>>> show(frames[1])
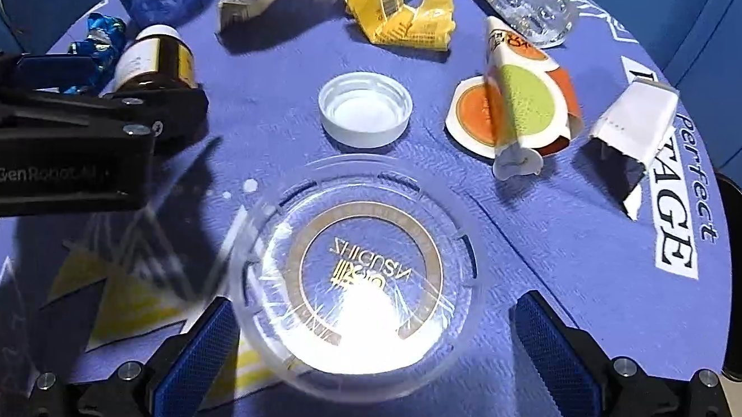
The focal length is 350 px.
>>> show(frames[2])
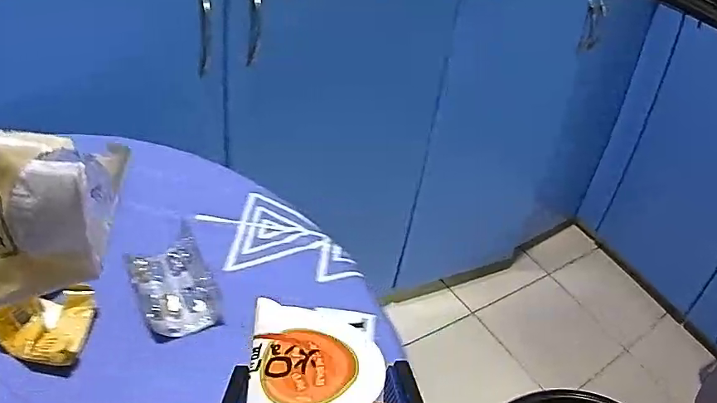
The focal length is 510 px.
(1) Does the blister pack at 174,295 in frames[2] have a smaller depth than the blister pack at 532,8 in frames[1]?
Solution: No.
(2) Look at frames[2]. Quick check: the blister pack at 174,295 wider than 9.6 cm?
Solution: No.
